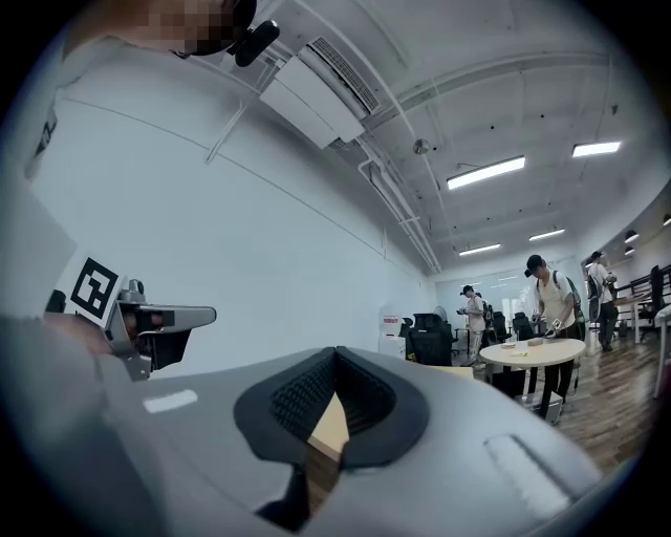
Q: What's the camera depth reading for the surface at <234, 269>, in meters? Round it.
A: 0.9 metres
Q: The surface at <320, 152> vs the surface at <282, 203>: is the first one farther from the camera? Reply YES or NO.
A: YES
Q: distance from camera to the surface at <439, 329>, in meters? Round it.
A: 1.2 metres
